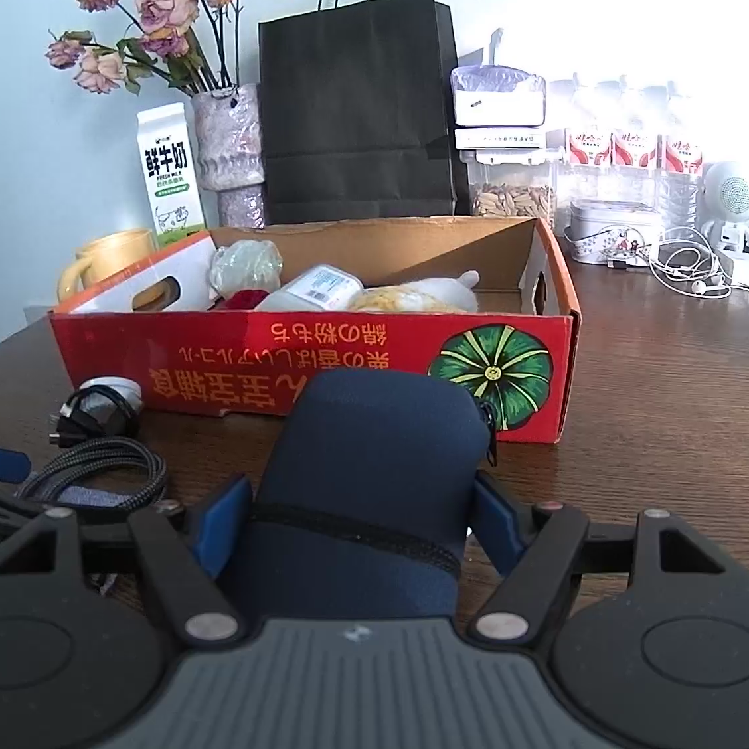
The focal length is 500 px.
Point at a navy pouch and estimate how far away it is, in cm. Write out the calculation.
Pixel: (377, 463)
Edges: (259, 484), (467, 528)
Size in the image = √((467 - 259)² + (528 - 484)²) = 213 px
Real size ≈ 5.5 cm
Distance from the camera = focal length × real size / size in the image = 500 × 5.5 / 213 = 12.9 cm
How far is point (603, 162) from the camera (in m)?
0.521
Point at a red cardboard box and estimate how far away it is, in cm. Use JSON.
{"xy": [291, 364], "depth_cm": 25.3}
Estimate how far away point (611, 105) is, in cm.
50.5
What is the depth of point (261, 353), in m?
0.255
